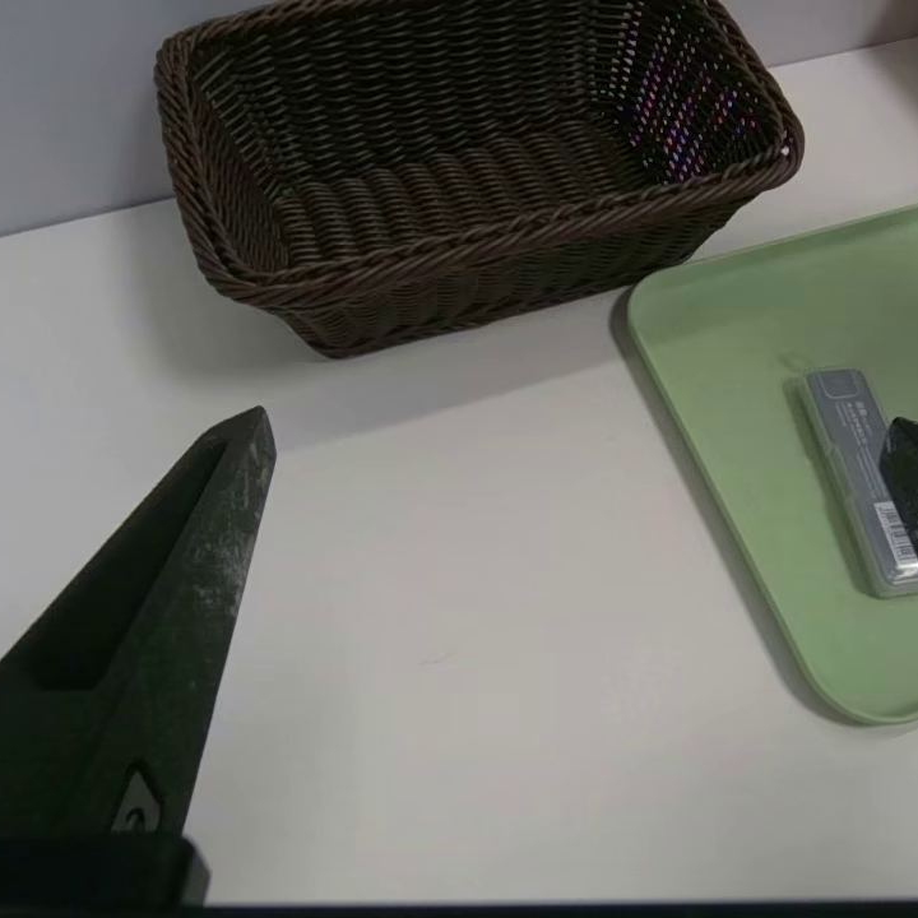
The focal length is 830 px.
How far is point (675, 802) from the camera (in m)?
0.341
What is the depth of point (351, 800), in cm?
34.3
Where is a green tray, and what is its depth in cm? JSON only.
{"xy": [907, 295], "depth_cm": 47.6}
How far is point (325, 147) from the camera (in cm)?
50.1
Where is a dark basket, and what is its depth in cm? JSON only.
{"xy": [453, 161], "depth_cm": 52.1}
